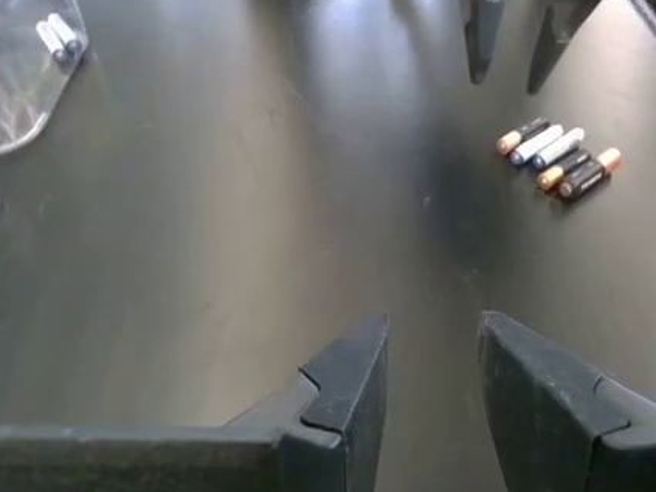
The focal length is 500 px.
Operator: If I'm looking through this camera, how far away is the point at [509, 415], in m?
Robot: 0.082 m.
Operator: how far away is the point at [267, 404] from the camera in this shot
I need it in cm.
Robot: 6.7 cm.
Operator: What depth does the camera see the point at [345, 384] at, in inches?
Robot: 2.8 in.
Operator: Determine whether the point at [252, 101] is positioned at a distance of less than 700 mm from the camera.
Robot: Yes.
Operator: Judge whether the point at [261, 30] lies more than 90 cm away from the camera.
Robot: No.
